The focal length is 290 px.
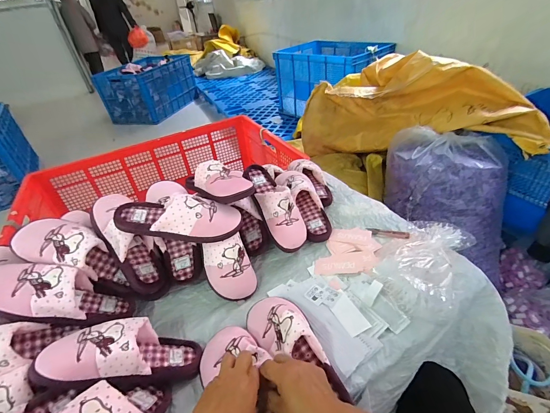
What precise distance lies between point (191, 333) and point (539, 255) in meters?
1.095

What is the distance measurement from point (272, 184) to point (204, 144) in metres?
0.872

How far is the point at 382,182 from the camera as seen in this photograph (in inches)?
52.07

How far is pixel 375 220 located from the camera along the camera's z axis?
74.8 centimetres

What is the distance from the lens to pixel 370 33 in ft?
7.141

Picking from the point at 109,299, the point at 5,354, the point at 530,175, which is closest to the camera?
the point at 5,354

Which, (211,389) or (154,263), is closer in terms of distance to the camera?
(211,389)

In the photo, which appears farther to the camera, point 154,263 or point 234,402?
point 154,263

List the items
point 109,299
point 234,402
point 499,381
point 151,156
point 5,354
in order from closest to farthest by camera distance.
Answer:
point 234,402
point 5,354
point 109,299
point 499,381
point 151,156

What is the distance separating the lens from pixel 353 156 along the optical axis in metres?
1.453

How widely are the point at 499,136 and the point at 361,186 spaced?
513 mm

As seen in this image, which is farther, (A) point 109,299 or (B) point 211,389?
(A) point 109,299

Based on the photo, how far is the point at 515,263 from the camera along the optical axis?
42.94 inches

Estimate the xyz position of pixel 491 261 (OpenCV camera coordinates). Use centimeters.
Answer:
(80.5, 20.5, 106.1)

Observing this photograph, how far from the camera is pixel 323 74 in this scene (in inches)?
77.97

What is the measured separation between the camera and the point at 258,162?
1456 mm

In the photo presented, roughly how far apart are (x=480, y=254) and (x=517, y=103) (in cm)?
53.4

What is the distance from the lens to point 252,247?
27.33 inches

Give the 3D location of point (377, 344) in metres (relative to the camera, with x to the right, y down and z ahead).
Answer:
(0.176, 0.237, 0.491)

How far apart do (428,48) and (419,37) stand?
0.320 ft

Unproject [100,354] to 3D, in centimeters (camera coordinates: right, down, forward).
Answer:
(-26.7, 22.7, 43.6)

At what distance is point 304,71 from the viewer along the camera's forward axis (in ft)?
6.824

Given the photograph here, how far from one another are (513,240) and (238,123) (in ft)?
4.287
